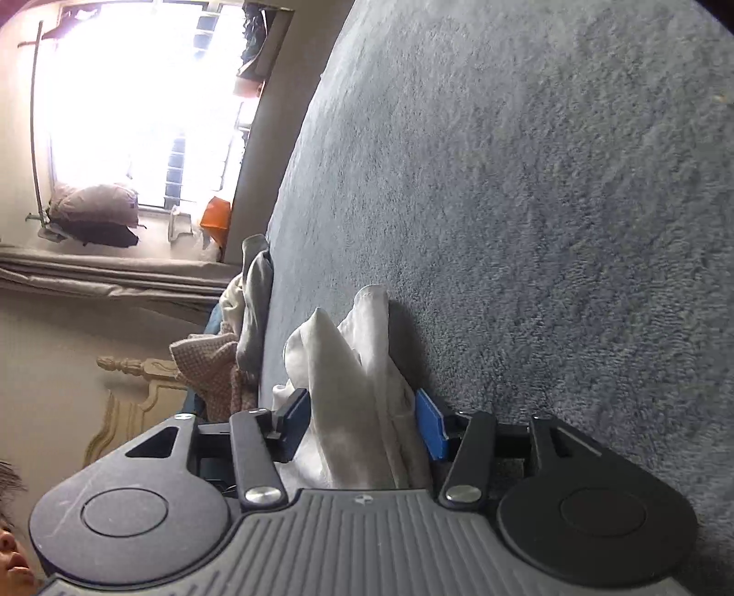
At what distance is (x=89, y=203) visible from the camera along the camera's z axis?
5.060ft

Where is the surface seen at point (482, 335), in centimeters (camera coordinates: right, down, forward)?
(4.8, 0.9, 13.2)

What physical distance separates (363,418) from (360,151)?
257mm

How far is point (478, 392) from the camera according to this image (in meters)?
0.13

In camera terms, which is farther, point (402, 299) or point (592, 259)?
point (402, 299)

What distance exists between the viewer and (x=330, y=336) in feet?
0.53

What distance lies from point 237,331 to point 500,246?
0.86 meters

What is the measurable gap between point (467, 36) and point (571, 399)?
0.21 m

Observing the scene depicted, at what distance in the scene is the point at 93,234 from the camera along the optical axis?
1658mm

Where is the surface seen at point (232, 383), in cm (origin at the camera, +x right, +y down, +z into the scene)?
(-31.9, 16.9, 77.7)

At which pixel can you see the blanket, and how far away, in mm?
[551, 229], 104 mm

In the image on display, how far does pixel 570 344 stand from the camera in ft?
0.30

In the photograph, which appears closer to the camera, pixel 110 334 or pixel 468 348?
pixel 468 348

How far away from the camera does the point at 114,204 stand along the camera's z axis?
5.335ft

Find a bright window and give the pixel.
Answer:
(138, 101)

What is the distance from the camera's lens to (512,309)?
0.12 metres

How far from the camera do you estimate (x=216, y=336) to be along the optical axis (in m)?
0.86

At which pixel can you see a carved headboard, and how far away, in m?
(162,399), 1.541 m

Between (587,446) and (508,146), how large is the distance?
121 mm

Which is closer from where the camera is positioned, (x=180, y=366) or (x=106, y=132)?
(x=180, y=366)
